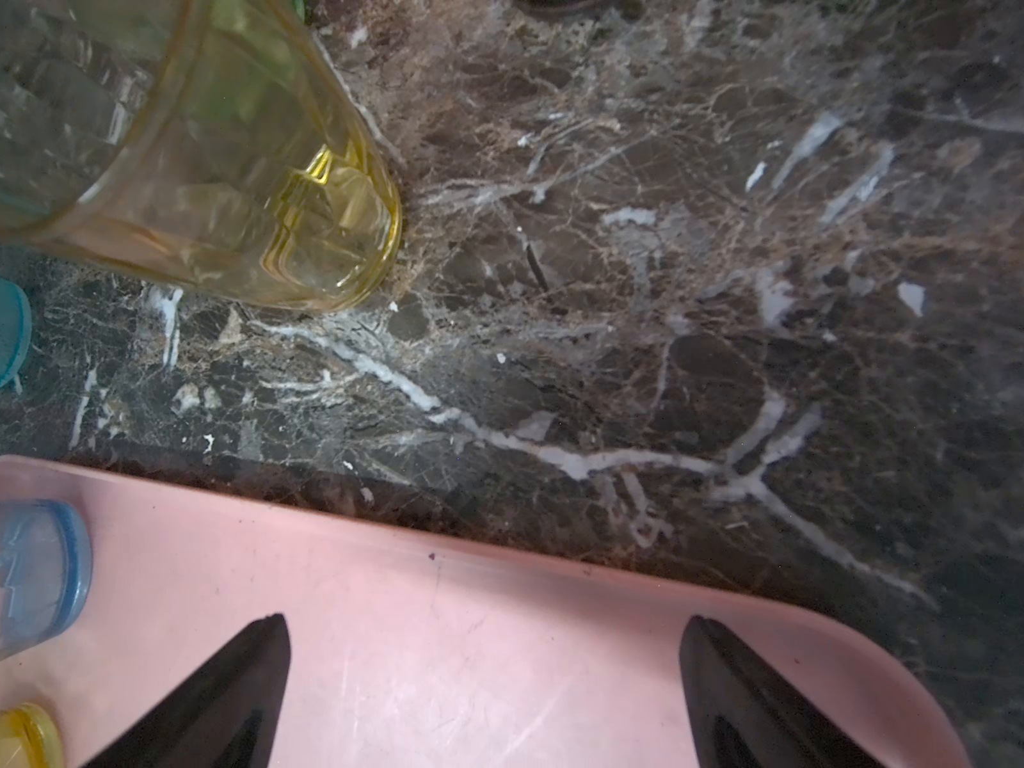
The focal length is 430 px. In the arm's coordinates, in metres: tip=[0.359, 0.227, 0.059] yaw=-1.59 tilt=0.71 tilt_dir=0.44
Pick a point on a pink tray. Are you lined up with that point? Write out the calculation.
Pink tray: pixel (475, 654)
Going straight down, the gripper lands at: (524, 595)
Gap right in the picture ~ -0.017 m
Gap up in the picture ~ -0.017 m
Picture right, in the arm's axes = (cos(yaw), sin(yaw)) = (cos(-1.59), sin(-1.59)) = (-0.019, -1.000)
Picture up, in the arm's axes = (-sin(yaw), cos(yaw)) = (1.000, -0.019)
Move = gap right * picture right + gap up * picture up = -0.017 * (-0.019, -1.000) + (-0.017) * (1.000, -0.019) = (-0.017, 0.017) m
New position = tip + move = (0.359, 0.227) + (-0.017, 0.017) = (0.342, 0.244) m
Distance to move = sqrt((-0.017)**2 + 0.017**2) = 0.024 m
Lined up (within 0.02 m)? 0.024 >= 0.02, so no
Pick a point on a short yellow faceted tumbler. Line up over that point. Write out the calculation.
Short yellow faceted tumbler: pixel (151, 137)
Going straight down, the gripper lands at: (524, 595)
Gap right in the picture ~ -0.043 m
Gap up in the picture ~ 0.090 m
Picture right, in the arm's axes = (cos(yaw), sin(yaw)) = (cos(-1.59), sin(-1.59)) = (-0.019, -1.000)
Picture up, in the arm's axes = (-sin(yaw), cos(yaw)) = (1.000, -0.019)
Move = gap right * picture right + gap up * picture up = -0.043 * (-0.019, -1.000) + 0.090 * (1.000, -0.019) = (0.091, 0.041) m
New position = tip + move = (0.359, 0.227) + (0.091, 0.041) = (0.450, 0.268) m
Distance to move = sqrt(0.091**2 + 0.041**2) = 0.100 m
Lined up before moving (within 0.02 m)? 0.100 >= 0.02, so no
